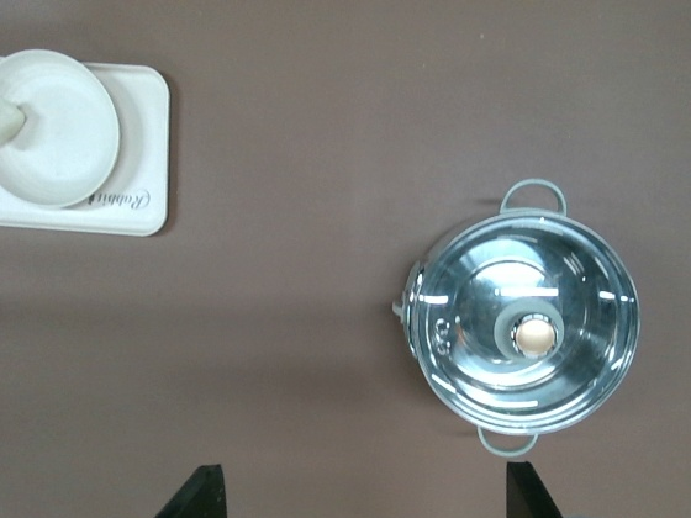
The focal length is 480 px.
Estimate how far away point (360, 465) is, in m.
0.676
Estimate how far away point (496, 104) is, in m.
0.610
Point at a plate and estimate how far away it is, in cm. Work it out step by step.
Position in the image: (62, 154)
Edges: (59, 53), (59, 206)
Size in pixels = 206 - 53 = 153 px
Actual size ~ 19.7 cm
Depth = focal length * actual size / size in pixels = 480 * 19.7 / 153 = 61.8 cm
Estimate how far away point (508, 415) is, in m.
0.562
